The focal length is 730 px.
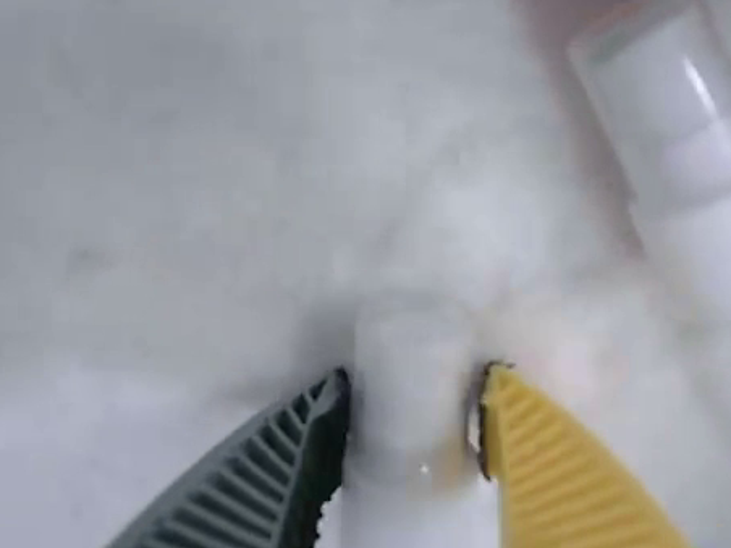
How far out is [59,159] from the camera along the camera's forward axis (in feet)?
0.427

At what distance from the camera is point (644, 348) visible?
0.142 meters

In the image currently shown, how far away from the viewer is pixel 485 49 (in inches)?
4.88

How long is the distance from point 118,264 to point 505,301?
72mm

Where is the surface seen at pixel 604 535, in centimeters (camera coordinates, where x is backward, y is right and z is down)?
(-9.2, 3.0, 3.3)

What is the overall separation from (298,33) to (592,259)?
0.221ft

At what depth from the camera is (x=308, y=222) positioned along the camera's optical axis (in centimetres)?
13.4

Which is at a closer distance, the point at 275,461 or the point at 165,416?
the point at 275,461

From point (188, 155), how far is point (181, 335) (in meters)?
0.035

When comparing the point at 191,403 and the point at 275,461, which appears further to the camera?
the point at 191,403

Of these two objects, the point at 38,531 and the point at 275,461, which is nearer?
the point at 275,461

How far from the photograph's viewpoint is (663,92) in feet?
0.375

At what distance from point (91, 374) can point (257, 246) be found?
0.137ft

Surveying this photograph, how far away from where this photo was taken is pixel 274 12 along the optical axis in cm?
12.2

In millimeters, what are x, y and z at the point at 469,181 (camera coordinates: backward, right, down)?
(-132, 19, -17)

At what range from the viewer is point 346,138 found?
129 mm

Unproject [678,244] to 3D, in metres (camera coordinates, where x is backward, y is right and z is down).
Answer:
(-0.124, 0.054, -0.005)

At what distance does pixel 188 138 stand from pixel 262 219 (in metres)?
0.019

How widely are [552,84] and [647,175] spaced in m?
0.023

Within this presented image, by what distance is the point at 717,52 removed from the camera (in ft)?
0.377

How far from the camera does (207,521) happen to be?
9.5 cm
